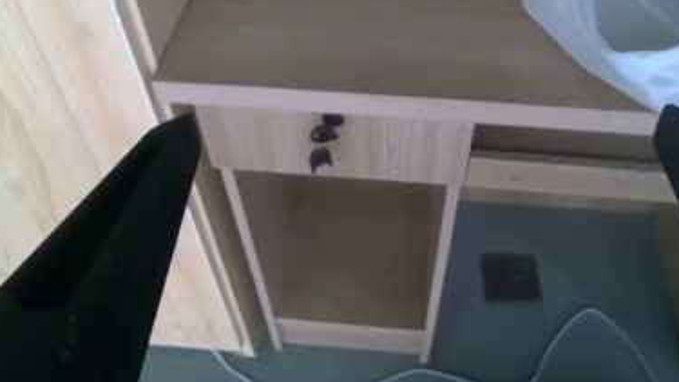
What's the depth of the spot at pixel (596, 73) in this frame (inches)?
Its depth is about 18.3 in.

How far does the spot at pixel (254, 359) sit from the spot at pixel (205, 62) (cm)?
They're about 57.8 cm apart.

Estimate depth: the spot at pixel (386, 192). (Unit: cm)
Around 100.9 cm.

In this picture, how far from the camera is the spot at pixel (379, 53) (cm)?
About 52.9 cm.

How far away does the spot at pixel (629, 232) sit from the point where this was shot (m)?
It's roughly 1.069 m from the lens.

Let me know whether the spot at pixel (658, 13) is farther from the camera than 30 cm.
Yes

